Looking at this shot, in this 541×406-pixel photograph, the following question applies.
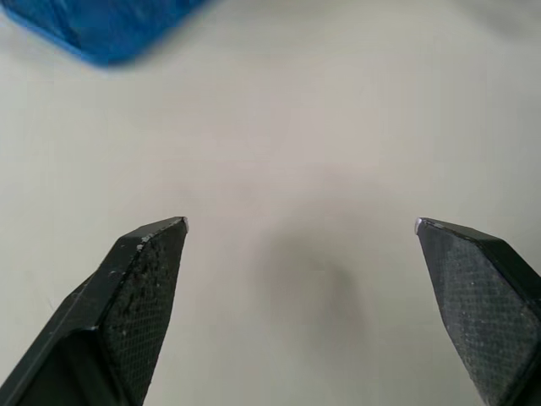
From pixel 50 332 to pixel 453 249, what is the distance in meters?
0.086

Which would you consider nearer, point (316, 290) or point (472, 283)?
point (472, 283)

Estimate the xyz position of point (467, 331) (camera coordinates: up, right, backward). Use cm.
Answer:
(-2.9, 4.5, -7.5)

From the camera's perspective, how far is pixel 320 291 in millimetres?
114

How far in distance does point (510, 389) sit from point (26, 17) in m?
0.237

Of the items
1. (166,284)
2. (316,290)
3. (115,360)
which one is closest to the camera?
(115,360)

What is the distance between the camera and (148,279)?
7.1cm

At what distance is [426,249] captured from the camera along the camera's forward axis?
9.5cm

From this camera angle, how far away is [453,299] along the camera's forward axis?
0.081 meters

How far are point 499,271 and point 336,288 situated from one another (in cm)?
5.7

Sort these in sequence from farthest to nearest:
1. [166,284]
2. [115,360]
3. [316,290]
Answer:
[316,290], [166,284], [115,360]

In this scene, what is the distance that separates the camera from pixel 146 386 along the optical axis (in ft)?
0.238

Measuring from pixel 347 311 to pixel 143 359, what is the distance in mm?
68

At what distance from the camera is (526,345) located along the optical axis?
59mm

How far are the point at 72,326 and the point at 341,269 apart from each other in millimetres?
85

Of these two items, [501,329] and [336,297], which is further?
[336,297]

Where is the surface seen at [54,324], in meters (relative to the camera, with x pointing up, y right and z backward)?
(-0.021, -0.037, -0.057)

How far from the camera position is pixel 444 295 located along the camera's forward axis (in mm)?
86

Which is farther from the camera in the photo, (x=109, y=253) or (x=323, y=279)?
(x=323, y=279)

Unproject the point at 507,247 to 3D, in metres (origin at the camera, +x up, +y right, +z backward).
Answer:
(-0.009, 0.051, -0.071)

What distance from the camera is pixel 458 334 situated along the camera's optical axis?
0.078m

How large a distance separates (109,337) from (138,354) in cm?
1.2

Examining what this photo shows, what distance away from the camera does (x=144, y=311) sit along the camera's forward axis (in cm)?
7.0
